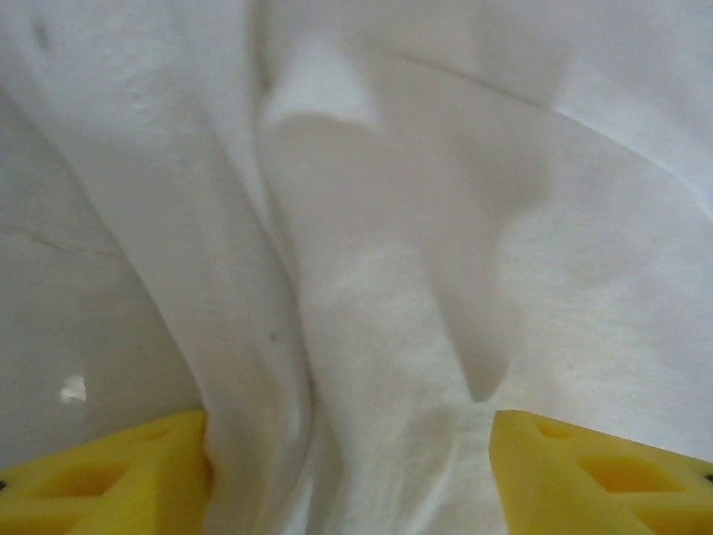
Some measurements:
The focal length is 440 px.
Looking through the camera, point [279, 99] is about 8.2 centimeters away.
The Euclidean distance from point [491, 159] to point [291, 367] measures 6.2 centimeters.
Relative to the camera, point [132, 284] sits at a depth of 8.3 centimeters.
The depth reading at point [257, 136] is 8.2 centimeters.
